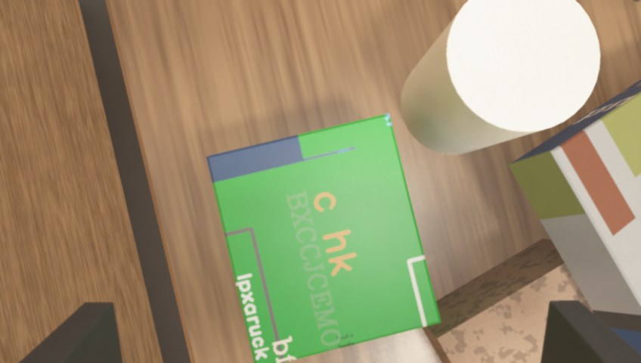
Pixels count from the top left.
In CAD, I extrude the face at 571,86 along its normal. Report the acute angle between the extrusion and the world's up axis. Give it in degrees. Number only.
0
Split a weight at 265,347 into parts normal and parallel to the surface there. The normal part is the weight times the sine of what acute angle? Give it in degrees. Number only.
90
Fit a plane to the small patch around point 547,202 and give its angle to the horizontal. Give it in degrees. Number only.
74
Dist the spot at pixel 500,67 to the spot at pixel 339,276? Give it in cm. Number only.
7
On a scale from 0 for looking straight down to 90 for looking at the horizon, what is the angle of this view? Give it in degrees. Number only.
3
